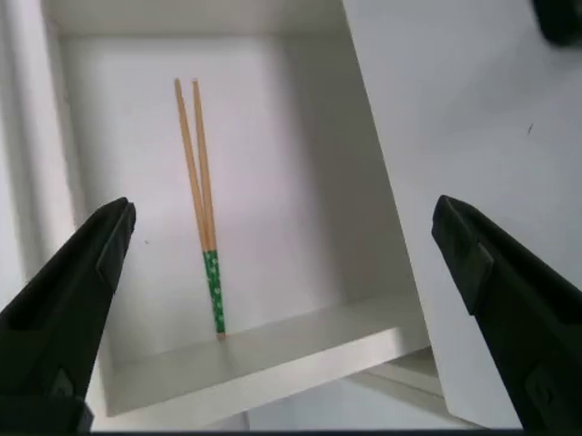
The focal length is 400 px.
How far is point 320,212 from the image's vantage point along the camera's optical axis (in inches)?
14.33

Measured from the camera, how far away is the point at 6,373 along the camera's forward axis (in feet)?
0.202

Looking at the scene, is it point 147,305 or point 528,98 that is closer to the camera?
point 528,98

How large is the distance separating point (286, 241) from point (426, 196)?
0.169 m

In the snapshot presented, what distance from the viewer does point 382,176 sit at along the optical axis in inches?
15.29

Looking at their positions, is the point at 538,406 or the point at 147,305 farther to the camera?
the point at 147,305

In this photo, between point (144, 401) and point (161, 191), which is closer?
point (144, 401)

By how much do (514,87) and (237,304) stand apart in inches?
9.77

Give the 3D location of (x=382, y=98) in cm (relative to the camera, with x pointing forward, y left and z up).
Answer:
(21.4, -4.7, 6.3)

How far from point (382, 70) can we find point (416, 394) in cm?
18.1

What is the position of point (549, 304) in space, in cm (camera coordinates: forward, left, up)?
(8.4, -5.2, -1.7)

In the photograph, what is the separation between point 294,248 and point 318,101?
0.462 feet

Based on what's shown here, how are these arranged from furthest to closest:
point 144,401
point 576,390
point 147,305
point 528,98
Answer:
point 147,305
point 144,401
point 528,98
point 576,390

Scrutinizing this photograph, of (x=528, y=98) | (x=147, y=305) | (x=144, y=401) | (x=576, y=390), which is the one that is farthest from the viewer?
(x=147, y=305)

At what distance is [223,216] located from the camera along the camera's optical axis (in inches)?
13.21

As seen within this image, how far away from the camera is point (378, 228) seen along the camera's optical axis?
14.97 inches

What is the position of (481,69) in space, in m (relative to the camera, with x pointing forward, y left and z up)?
(0.164, -0.075, 0.059)

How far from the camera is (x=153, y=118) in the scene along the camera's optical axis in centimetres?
33.3

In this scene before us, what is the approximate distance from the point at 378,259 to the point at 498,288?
0.287 metres

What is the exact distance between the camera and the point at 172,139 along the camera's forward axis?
33.4 cm

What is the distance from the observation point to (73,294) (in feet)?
0.257

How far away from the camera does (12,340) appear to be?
0.067m

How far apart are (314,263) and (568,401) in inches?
11.20
